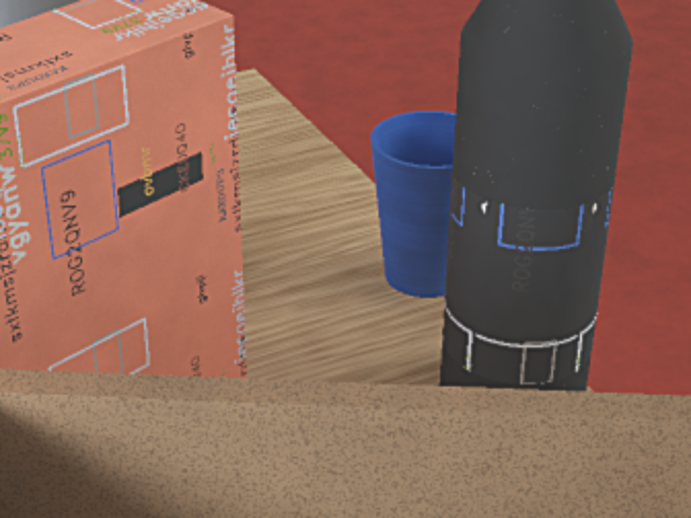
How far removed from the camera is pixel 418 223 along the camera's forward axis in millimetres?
898

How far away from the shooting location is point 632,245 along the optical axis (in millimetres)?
2146

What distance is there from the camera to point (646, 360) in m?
1.899

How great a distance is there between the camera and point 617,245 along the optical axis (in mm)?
2145

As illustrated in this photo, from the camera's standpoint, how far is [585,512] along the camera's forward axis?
1.673 feet

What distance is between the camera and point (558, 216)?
2.410 ft

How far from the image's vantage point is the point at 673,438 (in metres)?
0.489

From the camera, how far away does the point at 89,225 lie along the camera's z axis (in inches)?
21.85
